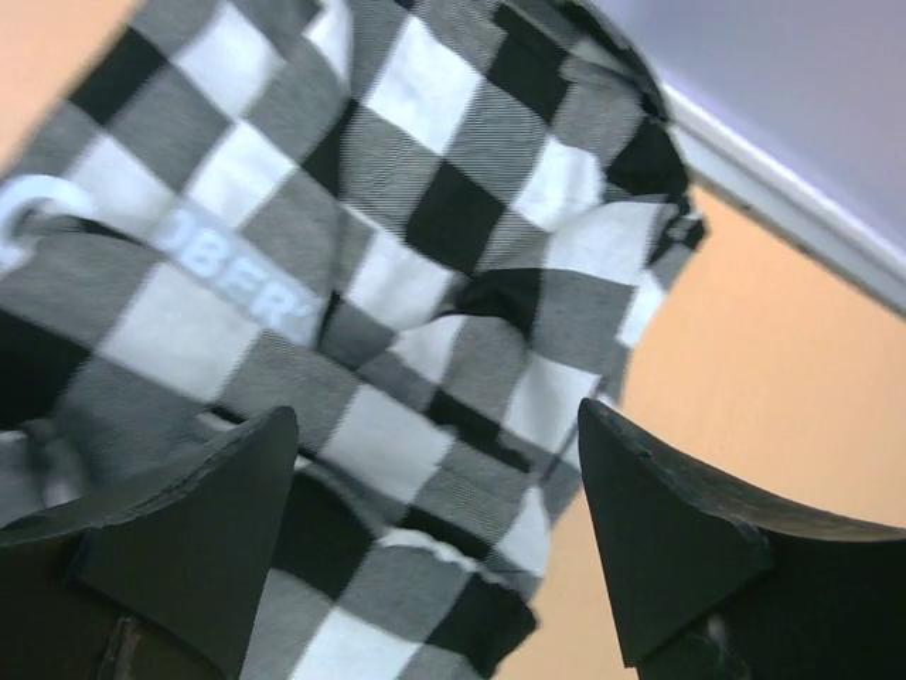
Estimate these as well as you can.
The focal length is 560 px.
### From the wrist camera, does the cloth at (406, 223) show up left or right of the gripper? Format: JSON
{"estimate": "left"}

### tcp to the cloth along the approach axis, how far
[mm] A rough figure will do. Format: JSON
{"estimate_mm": 107}

